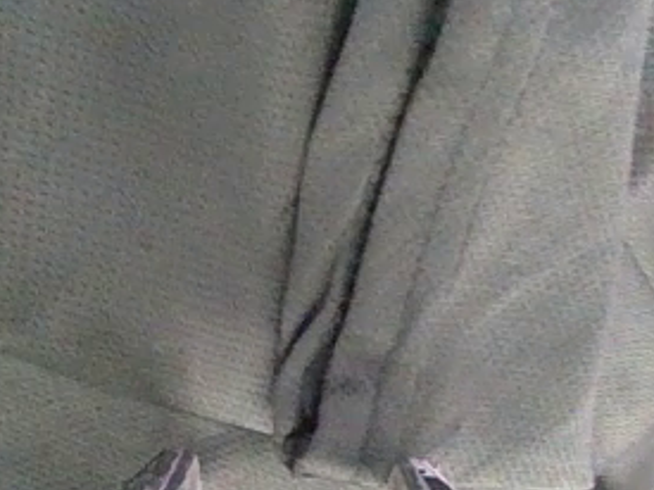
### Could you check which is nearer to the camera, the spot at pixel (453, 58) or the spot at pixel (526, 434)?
spot at pixel (453, 58)

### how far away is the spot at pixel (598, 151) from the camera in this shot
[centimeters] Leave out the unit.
15.5

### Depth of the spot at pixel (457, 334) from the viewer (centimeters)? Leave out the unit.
16.5

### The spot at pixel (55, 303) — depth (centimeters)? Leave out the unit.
14.2

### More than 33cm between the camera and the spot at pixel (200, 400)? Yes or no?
no

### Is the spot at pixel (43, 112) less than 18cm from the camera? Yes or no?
yes

